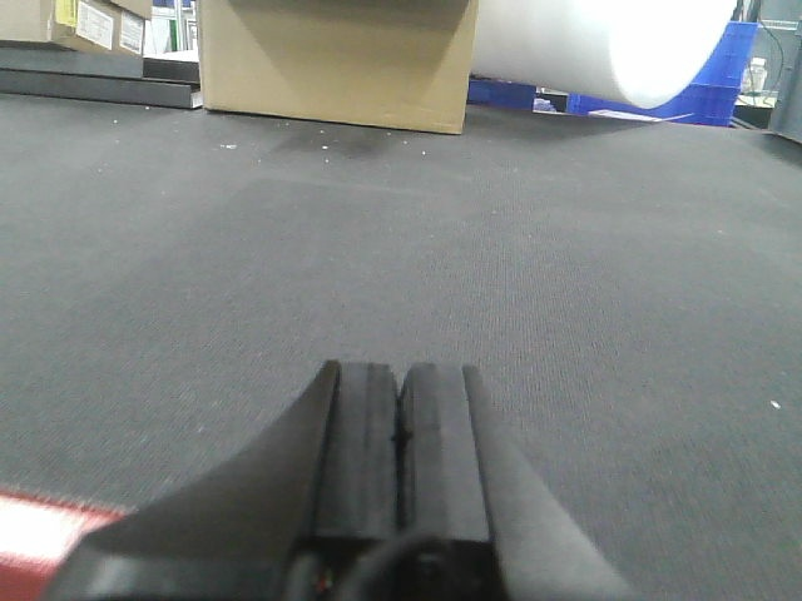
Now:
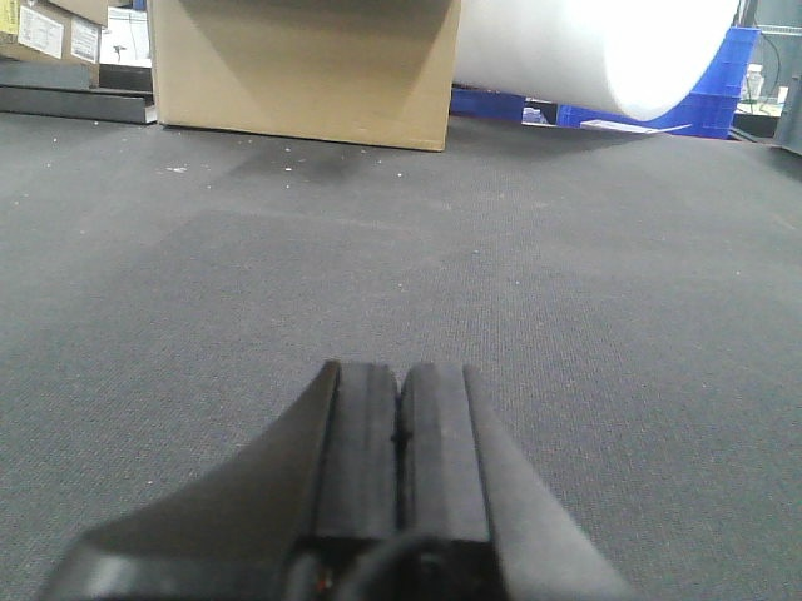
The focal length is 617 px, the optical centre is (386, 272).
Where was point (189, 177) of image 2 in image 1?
[240, 152]
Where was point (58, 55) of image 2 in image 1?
[109, 46]
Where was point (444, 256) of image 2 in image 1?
[467, 215]
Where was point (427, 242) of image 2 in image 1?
[452, 205]
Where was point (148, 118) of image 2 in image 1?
[194, 103]
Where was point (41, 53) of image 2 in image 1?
[95, 44]
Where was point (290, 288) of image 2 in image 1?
[341, 236]
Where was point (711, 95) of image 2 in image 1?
[712, 86]
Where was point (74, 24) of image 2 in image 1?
[123, 18]
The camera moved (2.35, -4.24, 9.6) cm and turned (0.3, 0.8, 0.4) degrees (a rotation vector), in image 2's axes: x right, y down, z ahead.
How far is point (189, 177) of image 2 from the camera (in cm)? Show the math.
Same point in image 1: (240, 152)
Lens distortion: small
With the camera's turn undone = (240, 152) rotated by (-0.3, -0.8, -0.4) degrees = (230, 156)
Disparity in x = 230 - 189 = 41 px
Pixels from centre = 230 - 386 = -156 px
Depth = (focal length × move right - pixels from centre × move ahead) / disparity = (617 × 2.35 - (-156) × 9.6) / 41 = (1449.95 - (-1497.6)) / 41 = 2947.55 / 41 = 71.9 cm
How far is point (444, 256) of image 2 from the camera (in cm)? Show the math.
Same point in image 1: (467, 215)
Lens distortion: small
With the camera's turn undone = (467, 215) rotated by (-0.3, -0.8, -0.4) degrees = (458, 218)
Disparity in y = 218 - 256 = -38 px
Pixels from centre = 218 - 272 = -54 px
Depth = (focal length × move down - pixels from centre × move ahead) / disparity = (617 × (-4.24) - (-54) × 9.6) / (-38) = (-2616.08 - (-518.4)) / (-38) = -2097.68 / (-38) = 55.2 cm
